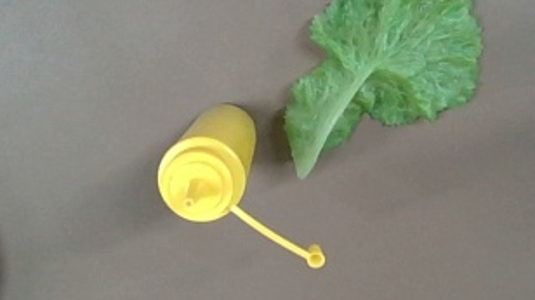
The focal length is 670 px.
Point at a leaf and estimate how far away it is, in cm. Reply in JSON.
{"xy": [398, 37], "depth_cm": 47.0}
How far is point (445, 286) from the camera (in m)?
0.524
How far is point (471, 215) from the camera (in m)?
0.513
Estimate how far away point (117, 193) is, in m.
0.510
